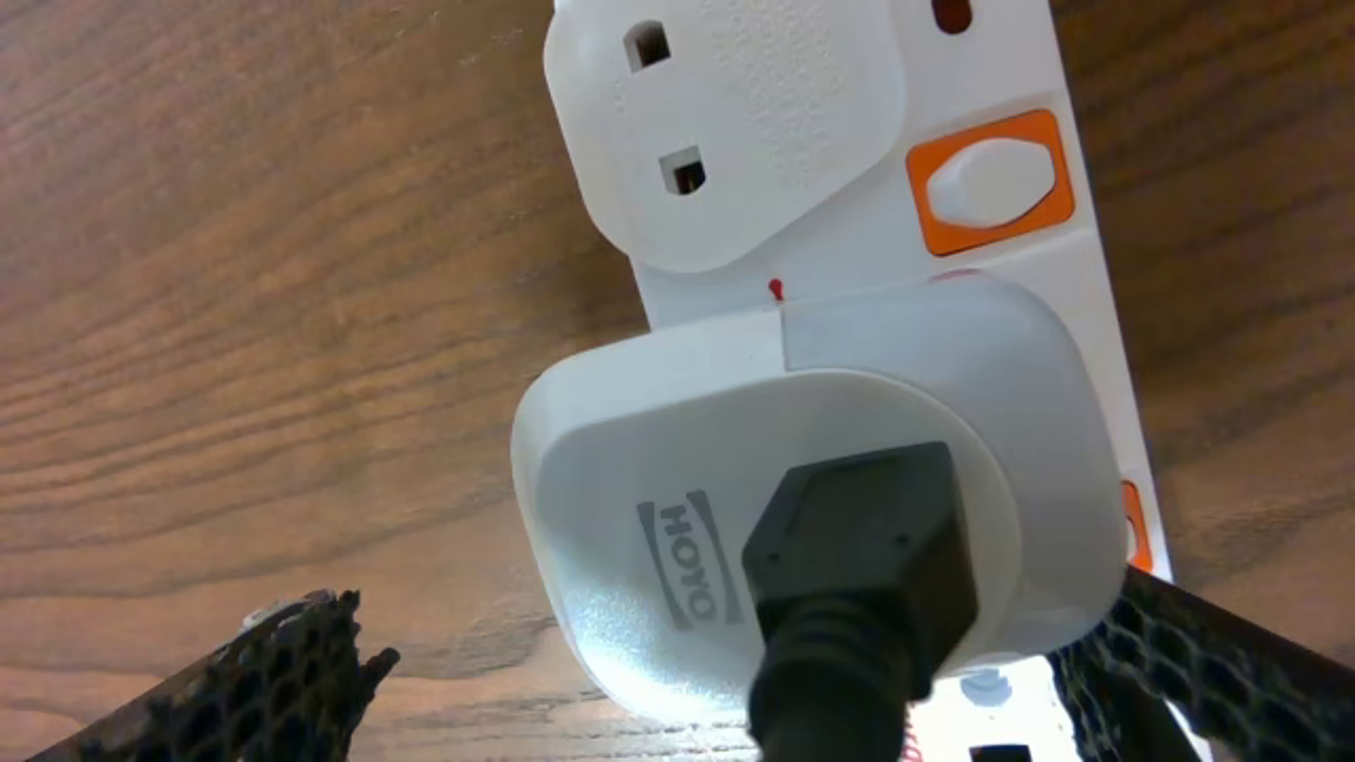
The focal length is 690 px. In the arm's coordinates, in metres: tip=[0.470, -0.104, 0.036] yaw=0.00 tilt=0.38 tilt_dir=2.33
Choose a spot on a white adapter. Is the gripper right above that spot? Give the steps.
White adapter: at (634, 487)
Spot straight below the gripper: (669, 629)
Error right in the image ~ -0.001 m
Error up in the image ~ 0.024 m
Image right, in the arm's axes = (cos(yaw), sin(yaw)) = (cos(0.00), sin(0.00)) = (1.000, 0.000)
Image up, in the arm's axes = (-sin(yaw), cos(yaw)) = (0.000, 1.000)
Move = error right * image right + error up * image up = -0.001 * (1.000, 0.000) + 0.024 * (0.000, 1.000) = (-0.001, 0.024) m
New position = tip + move = (0.470, -0.104) + (-0.001, 0.024) = (0.469, -0.080) m
Length of the move = sqrt((-0.001)**2 + 0.024**2) = 0.024 m
Lined up (within 0.02 m)? 0.024 >= 0.02, so no
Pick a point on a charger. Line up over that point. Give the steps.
Charger: at (850, 561)
Spot straight below the gripper: (669, 629)
Error right in the image ~ 0.023 m
Error up in the image ~ 0.030 m
Image right, in the arm's axes = (cos(yaw), sin(yaw)) = (cos(0.00), sin(0.00)) = (1.000, 0.000)
Image up, in the arm's axes = (-sin(yaw), cos(yaw)) = (0.000, 1.000)
Move = error right * image right + error up * image up = 0.023 * (1.000, 0.000) + 0.030 * (0.000, 1.000) = (0.023, 0.030) m
New position = tip + move = (0.470, -0.104) + (0.023, 0.030) = (0.493, -0.074) m
Length of the move = sqrt(0.023**2 + 0.030**2) = 0.038 m
Lined up before the move (within 0.02 m)? 0.038 >= 0.02, so no
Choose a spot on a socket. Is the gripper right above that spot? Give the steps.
Socket: at (1080, 297)
Spot straight below the gripper: (669, 629)
Error right in the image ~ 0.052 m
Error up in the image ~ 0.045 m
Image right, in the arm's axes = (cos(yaw), sin(yaw)) = (cos(0.00), sin(0.00)) = (1.000, 0.000)
Image up, in the arm's axes = (-sin(yaw), cos(yaw)) = (0.000, 1.000)
Move = error right * image right + error up * image up = 0.052 * (1.000, 0.000) + 0.045 * (0.000, 1.000) = (0.052, 0.045) m
New position = tip + move = (0.470, -0.104) + (0.052, 0.045) = (0.522, -0.059) m
Length of the move = sqrt(0.052**2 + 0.045**2) = 0.069 m
Lined up (within 0.02 m)? 0.069 >= 0.02, so no
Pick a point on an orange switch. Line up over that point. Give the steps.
Orange switch: at (991, 180)
Spot straight below the gripper: (669, 629)
Error right in the image ~ 0.039 m
Error up in the image ~ 0.061 m
Image right, in the arm's axes = (cos(yaw), sin(yaw)) = (cos(0.00), sin(0.00)) = (1.000, 0.000)
Image up, in the arm's axes = (-sin(yaw), cos(yaw)) = (0.000, 1.000)
Move = error right * image right + error up * image up = 0.039 * (1.000, 0.000) + 0.061 * (0.000, 1.000) = (0.039, 0.061) m
New position = tip + move = (0.470, -0.104) + (0.039, 0.061) = (0.509, -0.043) m
Length of the move = sqrt(0.039**2 + 0.061**2) = 0.072 m
Lined up before the move (within 0.02 m)? 0.072 >= 0.02, so no
